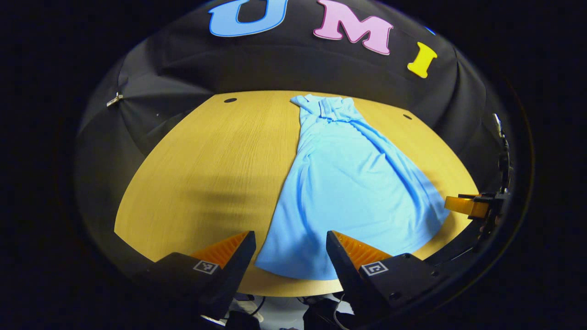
> In terms of distance to the camera, which is greater: the spot at pixel (232, 77) or the blue shirt near (348, 183)?
The spot at pixel (232, 77)
> Does the spot at pixel (362, 241) lie farther from the camera than the wooden desk near (206, 156)? True or false?
False
> Guess how far the spot at pixel (276, 277) is from the lens.
Approximately 12.4 cm
> Between the blue shirt near (348, 183) and the spot at pixel (276, 277), how far is it?
Approximately 19.4 cm
> how far is the spot at pixel (253, 100) from the wooden desk near (206, 156) in real life
Approximately 34.0 cm
